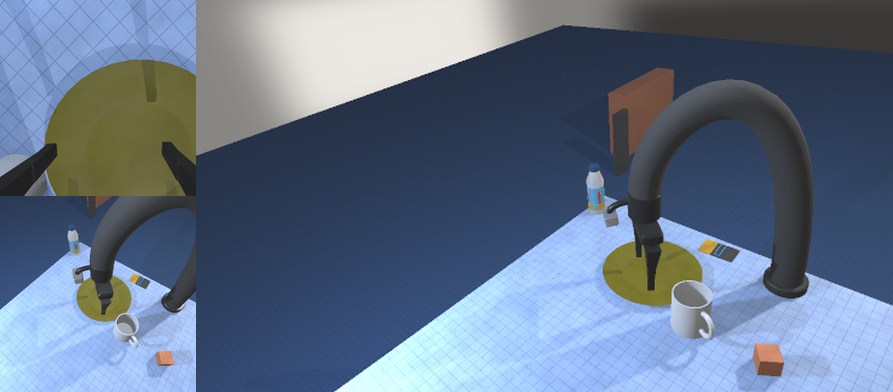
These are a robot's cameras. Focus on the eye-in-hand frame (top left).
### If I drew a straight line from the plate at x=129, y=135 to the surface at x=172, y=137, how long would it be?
Straight line: 5 cm.

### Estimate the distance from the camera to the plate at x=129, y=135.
About 18 cm.

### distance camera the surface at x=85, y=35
Depth: 18 cm.

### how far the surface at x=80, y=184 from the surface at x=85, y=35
Looks like 19 cm.

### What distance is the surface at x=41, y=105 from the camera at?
20 cm, roughly.

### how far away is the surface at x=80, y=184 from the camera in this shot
Its depth is about 20 cm.

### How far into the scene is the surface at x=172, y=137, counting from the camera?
Approximately 18 cm.

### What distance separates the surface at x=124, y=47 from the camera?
Roughly 18 cm from the viewpoint.

